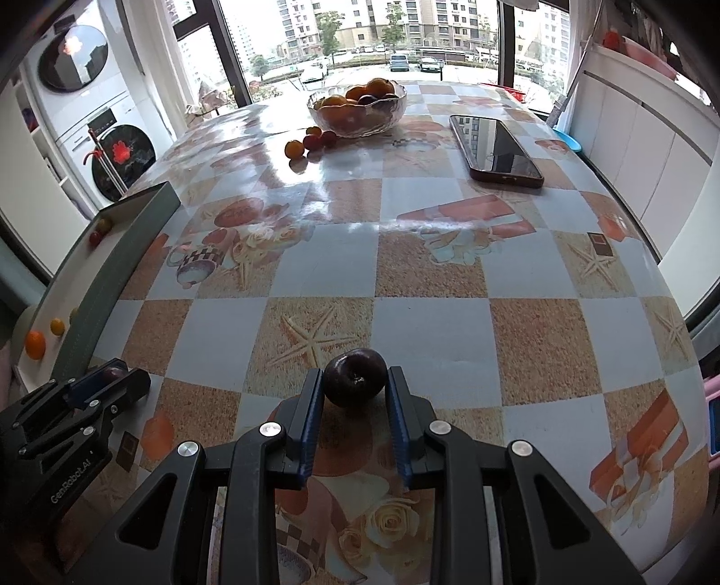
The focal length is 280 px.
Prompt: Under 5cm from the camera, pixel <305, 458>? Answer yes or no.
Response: No.

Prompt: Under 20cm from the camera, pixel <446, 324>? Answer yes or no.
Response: Yes.

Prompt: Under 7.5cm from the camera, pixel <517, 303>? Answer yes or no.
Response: No.

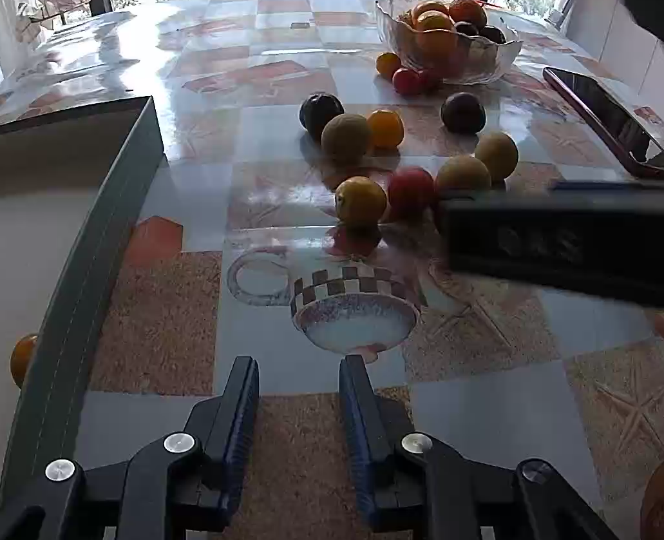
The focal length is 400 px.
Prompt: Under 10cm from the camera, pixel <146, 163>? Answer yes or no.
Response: No.

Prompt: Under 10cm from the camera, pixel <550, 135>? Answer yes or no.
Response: No.

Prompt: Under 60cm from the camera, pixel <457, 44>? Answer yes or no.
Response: Yes.

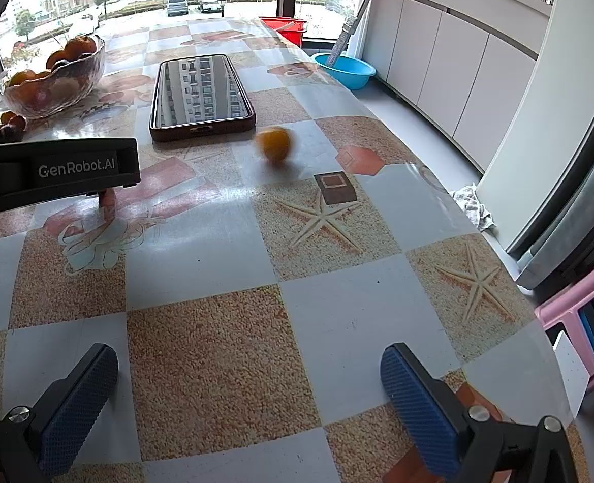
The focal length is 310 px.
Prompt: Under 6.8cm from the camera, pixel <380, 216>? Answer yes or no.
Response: No.

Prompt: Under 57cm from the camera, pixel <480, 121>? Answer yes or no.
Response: No.

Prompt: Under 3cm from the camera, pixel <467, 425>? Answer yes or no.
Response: No.

